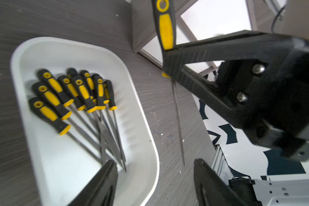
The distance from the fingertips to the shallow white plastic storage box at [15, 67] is 17 centimetres.
